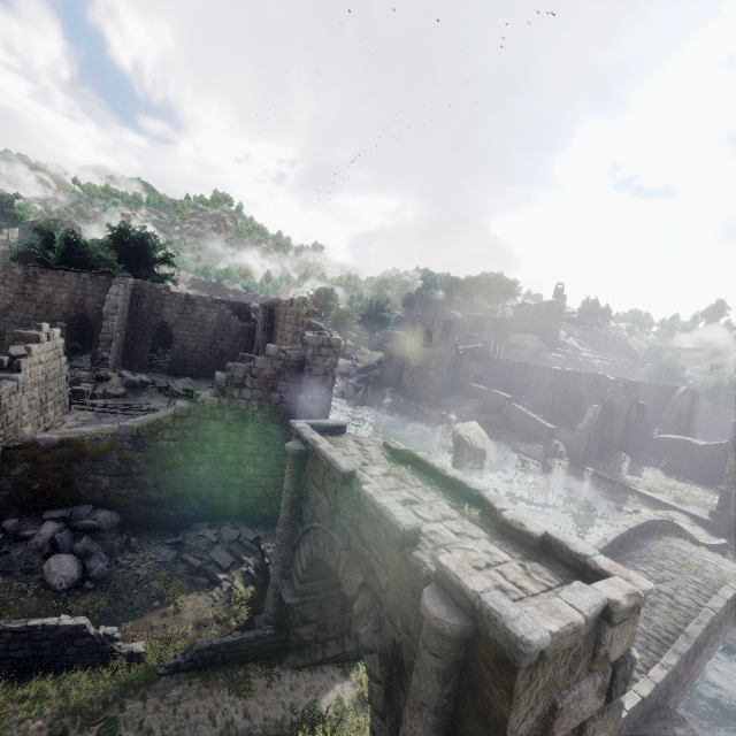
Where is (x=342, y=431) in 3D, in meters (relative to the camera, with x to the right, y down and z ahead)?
(-0.75, 1.85, 10.67)

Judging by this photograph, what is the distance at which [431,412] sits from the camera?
47.2 m

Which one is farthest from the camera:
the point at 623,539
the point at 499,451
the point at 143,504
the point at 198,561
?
the point at 499,451

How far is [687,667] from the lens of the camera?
11.9 meters

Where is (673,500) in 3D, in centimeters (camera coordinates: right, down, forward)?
(2340, 1018, 2820)

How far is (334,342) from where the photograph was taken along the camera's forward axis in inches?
544

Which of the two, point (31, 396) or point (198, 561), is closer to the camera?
point (198, 561)

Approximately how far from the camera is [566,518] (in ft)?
90.0

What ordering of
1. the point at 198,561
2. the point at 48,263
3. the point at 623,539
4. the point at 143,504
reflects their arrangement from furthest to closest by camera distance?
the point at 48,263, the point at 623,539, the point at 143,504, the point at 198,561

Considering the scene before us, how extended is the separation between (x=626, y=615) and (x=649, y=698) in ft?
34.8

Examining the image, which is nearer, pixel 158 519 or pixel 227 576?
pixel 227 576

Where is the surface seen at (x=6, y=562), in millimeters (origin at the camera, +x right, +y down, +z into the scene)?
(-9390, 5061, 9555)

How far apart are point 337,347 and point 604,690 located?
1126 centimetres

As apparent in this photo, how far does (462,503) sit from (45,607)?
10.2 m

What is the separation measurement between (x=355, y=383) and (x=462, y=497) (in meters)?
49.4

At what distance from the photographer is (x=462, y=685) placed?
4203mm

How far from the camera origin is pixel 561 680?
13.4 ft

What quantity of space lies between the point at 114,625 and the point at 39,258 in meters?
27.2

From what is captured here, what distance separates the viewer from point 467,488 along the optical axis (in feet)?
23.9

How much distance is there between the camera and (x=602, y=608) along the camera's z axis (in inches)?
169

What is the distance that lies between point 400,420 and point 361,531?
39338 mm

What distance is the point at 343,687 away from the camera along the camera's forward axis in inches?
351
